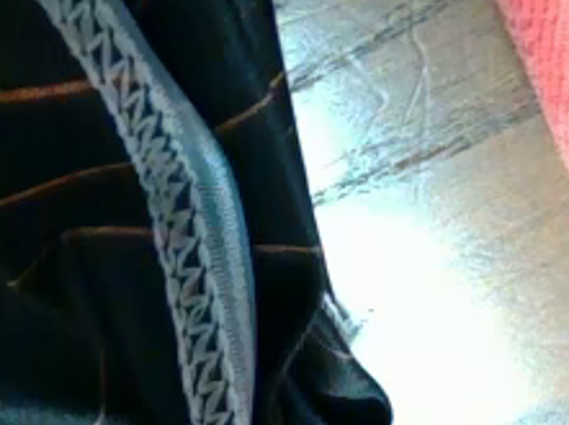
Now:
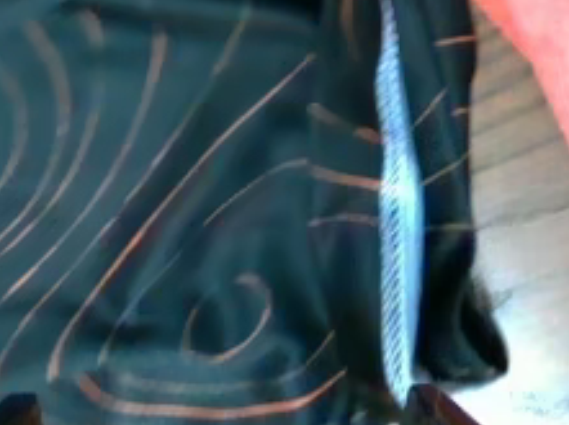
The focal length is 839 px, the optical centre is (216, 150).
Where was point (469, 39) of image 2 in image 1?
out of view
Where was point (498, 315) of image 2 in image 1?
[352, 351]
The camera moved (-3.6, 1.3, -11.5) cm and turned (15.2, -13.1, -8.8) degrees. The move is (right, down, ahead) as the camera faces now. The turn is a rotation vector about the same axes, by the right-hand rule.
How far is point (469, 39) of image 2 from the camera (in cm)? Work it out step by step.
In image 1: out of view, so can't triangulate
Depth ≈ 17.5 cm
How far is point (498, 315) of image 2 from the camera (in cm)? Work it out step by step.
In image 1: (352, 351)
Lens distortion: small
Corrected for the turn = (352, 351) rotated by (-15.2, 13.1, 8.8) degrees = (531, 672)
Disparity in y = 672 - 315 = 357 px
Pixels from centre = 672 - 150 = 522 px
Depth = (focal length · move down - pixels from centre · move ahead) / disparity = (839 · 1.3 - 522 · (-11.5)) / 357 = (1090.7 - (-6003)) / 357 = 7093.7 / 357 = 19.9 cm
